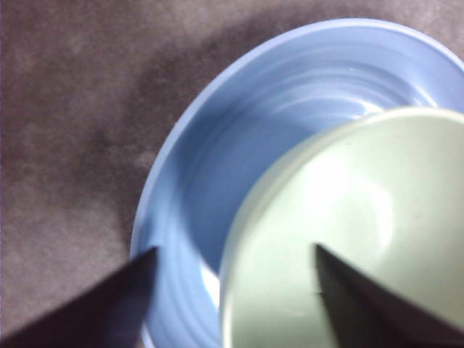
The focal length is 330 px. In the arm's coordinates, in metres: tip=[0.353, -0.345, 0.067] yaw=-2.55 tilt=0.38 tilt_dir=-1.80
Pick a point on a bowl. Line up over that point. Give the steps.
Bowl: pixel (362, 232)
Going straight down, the gripper lands at: (220, 231)
Offset right in the image ≈ 0.074 m
Offset up in the image ≈ -0.006 m
Image right, in the arm's axes = (cos(yaw), sin(yaw)) = (cos(-2.55), sin(-2.55)) = (-0.830, -0.558)
Image up, in the arm's axes = (-sin(yaw), cos(yaw)) = (0.558, -0.830)
Move = offset right × image right + offset up × image up = 0.074 × (-0.830, -0.558) + (-0.006) × (0.558, -0.830) = (-0.065, -0.036) m
New position = tip + move = (0.353, -0.345) + (-0.065, -0.036) = (0.288, -0.381) m
Length of the move = √((-0.065)² + (-0.036)²) = 0.074 m
Already lined up (within 0.02 m)? 0.074 ≥ 0.02, so no
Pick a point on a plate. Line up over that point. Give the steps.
Plate: pixel (239, 131)
Going straight down, the gripper lands at: (220, 231)
Offset right in the image ≈ 0.007 m
Offset up in the image ≈ 0.046 m
Image right, in the arm's axes = (cos(yaw), sin(yaw)) = (cos(-2.55), sin(-2.55)) = (-0.830, -0.558)
Image up, in the arm's axes = (-sin(yaw), cos(yaw)) = (0.558, -0.830)
Move = offset right × image right + offset up × image up = 0.007 × (-0.830, -0.558) + 0.046 × (0.558, -0.830) = (0.020, -0.042) m
New position = tip + move = (0.353, -0.345) + (0.020, -0.042) = (0.373, -0.387) m
Length of the move = √(0.020² + (-0.042)²) = 0.047 m
Already lined up (within 0.02 m)? 0.047 ≥ 0.02, so no
